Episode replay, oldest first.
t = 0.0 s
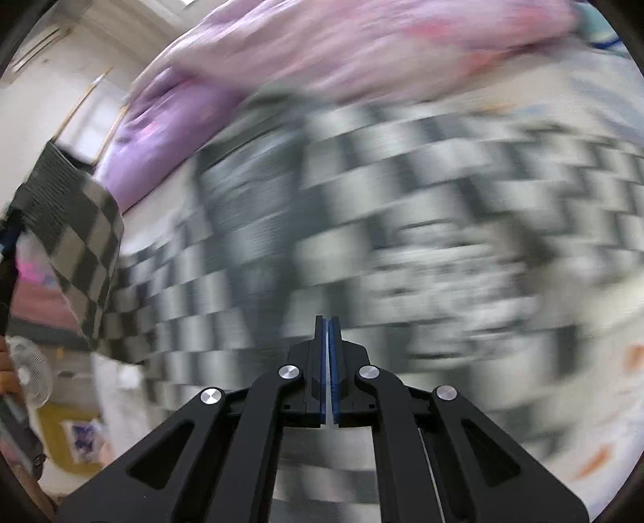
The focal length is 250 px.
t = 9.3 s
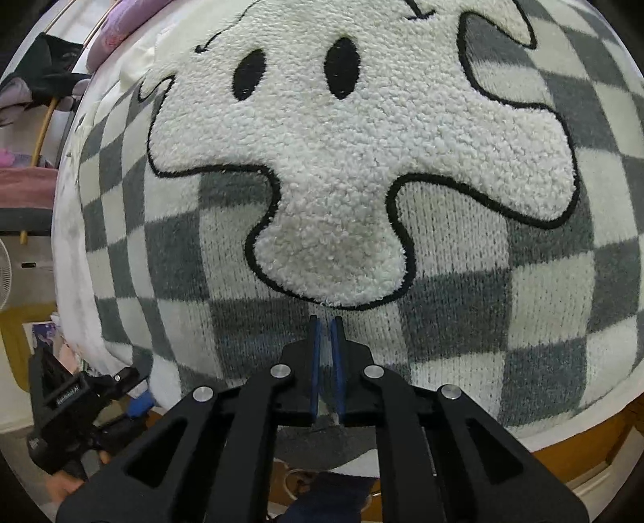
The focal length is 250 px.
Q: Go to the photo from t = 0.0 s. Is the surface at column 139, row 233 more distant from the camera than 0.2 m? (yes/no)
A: Yes.
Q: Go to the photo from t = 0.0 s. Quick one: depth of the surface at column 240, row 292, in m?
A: 0.267 m.
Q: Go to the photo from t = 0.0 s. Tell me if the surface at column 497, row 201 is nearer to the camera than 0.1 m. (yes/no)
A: No.
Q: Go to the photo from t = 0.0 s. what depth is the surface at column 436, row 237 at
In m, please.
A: 0.187 m.
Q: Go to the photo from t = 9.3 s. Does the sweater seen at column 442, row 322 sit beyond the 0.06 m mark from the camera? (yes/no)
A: Yes.
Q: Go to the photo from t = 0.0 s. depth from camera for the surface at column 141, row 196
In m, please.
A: 0.544 m.
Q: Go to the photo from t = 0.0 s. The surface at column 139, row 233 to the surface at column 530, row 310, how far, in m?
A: 0.702 m.
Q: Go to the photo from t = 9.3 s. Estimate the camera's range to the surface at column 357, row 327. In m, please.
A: 0.117 m.
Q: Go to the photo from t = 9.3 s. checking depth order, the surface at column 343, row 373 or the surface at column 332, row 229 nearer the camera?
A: The surface at column 343, row 373.
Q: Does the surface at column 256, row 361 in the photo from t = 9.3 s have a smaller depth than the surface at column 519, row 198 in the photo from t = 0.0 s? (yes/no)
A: Yes.
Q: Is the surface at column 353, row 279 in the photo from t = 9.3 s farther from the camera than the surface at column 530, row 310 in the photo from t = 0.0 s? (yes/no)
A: No.
